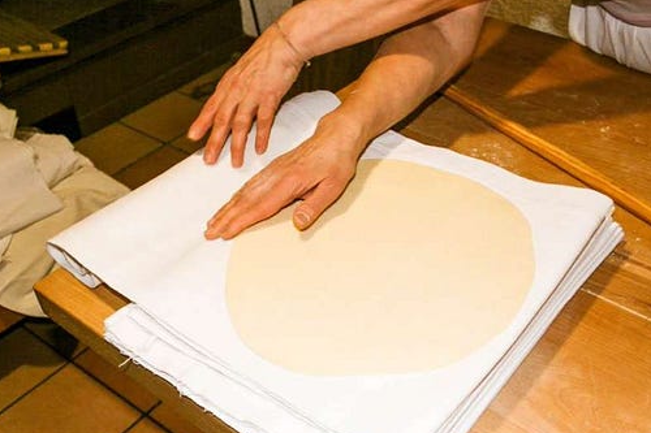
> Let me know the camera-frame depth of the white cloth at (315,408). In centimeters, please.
Its depth is about 74.0 centimeters.
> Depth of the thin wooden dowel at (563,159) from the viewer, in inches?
It's about 39.4 inches away.
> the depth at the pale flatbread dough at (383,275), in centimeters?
I'd say 84.3 centimeters.
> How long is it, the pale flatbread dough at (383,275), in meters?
Approximately 0.311 meters.
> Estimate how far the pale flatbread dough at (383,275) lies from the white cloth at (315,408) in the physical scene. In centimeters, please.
It's about 17.2 centimeters.
